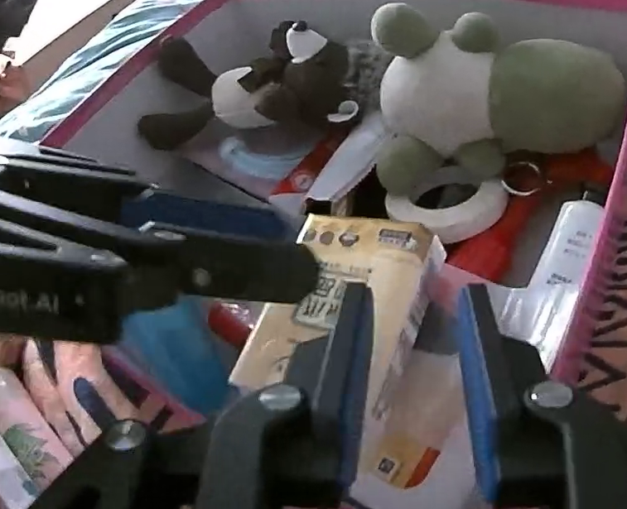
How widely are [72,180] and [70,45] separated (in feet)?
7.451

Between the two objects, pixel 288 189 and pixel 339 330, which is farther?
pixel 288 189

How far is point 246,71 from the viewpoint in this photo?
30.2 centimetres

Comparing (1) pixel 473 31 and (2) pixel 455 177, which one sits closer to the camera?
(1) pixel 473 31

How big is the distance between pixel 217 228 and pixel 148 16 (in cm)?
105.1

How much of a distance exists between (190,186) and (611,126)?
0.251 metres

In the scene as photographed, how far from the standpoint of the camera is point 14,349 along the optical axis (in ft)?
0.975

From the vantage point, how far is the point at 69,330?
101 mm

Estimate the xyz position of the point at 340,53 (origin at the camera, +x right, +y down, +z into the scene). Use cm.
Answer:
(1.3, -11.4, 27.4)

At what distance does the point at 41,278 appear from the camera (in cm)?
9.5

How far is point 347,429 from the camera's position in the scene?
8.1 cm

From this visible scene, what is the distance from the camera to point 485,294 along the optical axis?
0.112m

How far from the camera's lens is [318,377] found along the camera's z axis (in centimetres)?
9.2

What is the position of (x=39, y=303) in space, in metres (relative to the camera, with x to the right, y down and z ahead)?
(-0.058, 0.012, 0.096)

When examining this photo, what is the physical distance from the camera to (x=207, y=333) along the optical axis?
0.233m

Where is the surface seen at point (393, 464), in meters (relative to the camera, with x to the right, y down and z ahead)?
(0.022, 0.066, 0.147)

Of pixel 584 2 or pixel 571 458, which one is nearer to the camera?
pixel 571 458

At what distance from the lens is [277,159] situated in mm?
310

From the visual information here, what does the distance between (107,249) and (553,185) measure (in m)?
0.193

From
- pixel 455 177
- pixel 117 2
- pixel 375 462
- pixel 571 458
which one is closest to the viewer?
pixel 571 458

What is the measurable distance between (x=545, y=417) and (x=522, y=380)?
1.2 centimetres

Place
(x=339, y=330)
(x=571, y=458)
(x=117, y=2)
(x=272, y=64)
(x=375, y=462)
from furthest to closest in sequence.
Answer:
(x=117, y=2) > (x=272, y=64) > (x=375, y=462) > (x=339, y=330) > (x=571, y=458)
